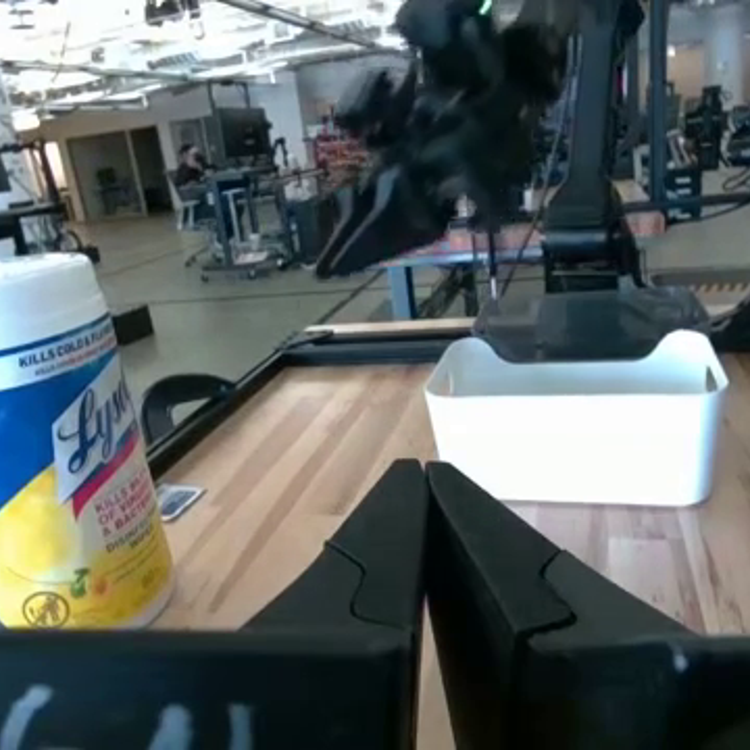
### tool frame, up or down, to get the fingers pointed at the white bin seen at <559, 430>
down

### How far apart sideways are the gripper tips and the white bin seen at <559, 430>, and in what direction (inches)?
right: 4.3in

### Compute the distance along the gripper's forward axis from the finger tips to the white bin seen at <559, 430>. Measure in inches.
11.7in

